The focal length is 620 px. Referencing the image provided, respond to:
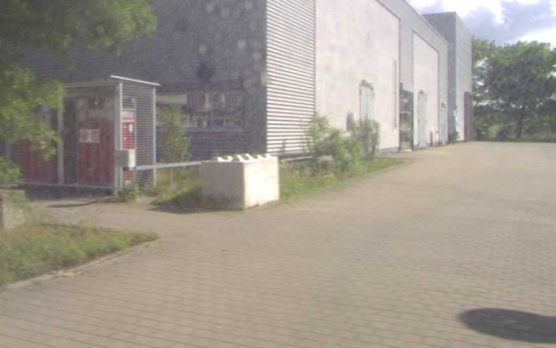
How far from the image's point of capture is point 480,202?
12.9 meters

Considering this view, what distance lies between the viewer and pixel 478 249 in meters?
8.07

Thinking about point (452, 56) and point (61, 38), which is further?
point (452, 56)

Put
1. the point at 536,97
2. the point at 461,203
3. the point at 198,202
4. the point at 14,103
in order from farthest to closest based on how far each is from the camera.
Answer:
the point at 536,97 → the point at 461,203 → the point at 198,202 → the point at 14,103

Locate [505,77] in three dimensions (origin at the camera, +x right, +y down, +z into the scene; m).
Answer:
(28.06, -11.92, 85.26)

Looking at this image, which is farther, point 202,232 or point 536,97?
point 536,97

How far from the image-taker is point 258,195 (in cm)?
1089

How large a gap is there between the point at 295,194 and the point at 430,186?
4.40 metres

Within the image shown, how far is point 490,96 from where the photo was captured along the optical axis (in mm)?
84283

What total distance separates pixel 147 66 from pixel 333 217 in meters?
10.9

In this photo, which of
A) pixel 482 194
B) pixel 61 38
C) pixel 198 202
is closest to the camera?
pixel 61 38

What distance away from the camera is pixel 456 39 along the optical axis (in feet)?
208

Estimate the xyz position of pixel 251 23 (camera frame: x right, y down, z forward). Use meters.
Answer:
(-0.78, -4.11, 17.78)

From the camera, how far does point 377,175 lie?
720 inches

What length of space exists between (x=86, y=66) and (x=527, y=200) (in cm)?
1335

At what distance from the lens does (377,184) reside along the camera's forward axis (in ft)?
51.6

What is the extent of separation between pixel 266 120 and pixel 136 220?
897 cm

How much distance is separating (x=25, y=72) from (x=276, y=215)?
447cm

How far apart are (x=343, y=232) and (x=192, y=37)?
11205 millimetres

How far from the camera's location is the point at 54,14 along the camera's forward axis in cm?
704

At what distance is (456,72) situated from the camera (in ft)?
209

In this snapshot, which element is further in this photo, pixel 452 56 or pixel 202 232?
pixel 452 56

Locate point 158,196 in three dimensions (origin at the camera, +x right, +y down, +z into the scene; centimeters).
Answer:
(-233, 43, 1206)
